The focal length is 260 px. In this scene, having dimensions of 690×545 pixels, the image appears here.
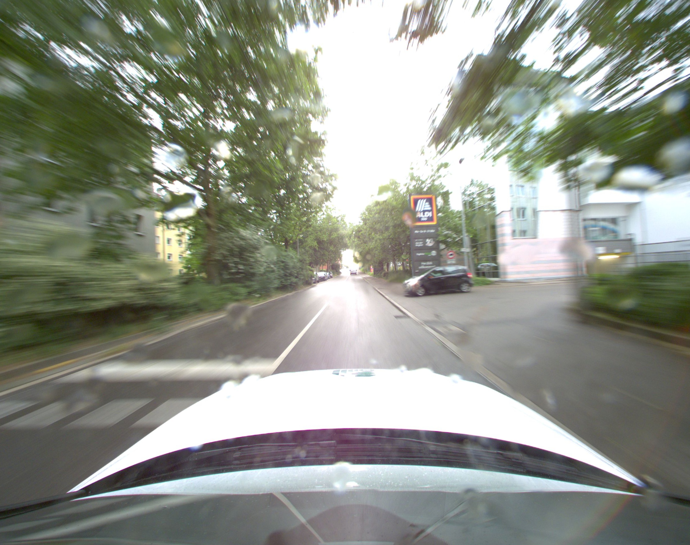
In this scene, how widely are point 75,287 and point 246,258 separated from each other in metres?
8.17

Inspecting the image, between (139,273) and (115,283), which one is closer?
(115,283)

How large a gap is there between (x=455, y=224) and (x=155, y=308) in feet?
67.9

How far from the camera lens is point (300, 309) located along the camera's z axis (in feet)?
36.5

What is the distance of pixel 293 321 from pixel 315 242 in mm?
49862

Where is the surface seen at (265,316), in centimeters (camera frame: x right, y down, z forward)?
(-300, 160, 913)

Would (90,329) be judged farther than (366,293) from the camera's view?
No

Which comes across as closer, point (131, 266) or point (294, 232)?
point (131, 266)

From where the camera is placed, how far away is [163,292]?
23.1ft

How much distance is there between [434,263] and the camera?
21.3m

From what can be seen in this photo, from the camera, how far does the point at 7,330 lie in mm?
4050

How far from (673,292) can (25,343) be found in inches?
438

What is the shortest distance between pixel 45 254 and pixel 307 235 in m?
53.9

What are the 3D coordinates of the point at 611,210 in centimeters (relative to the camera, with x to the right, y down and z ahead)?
(2467, -564, 2435)

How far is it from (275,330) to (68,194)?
21.1 feet

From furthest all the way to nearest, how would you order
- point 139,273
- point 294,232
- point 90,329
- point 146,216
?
point 294,232, point 146,216, point 139,273, point 90,329

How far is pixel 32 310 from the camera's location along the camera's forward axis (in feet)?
14.0

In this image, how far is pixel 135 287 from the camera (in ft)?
20.6

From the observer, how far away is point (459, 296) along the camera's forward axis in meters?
12.4

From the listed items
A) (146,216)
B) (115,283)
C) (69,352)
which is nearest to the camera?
(69,352)

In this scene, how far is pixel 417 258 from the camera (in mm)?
21100

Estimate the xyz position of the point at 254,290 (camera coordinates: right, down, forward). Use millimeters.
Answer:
(-5045, 1015, 13591)

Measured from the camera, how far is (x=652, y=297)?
15.5 ft
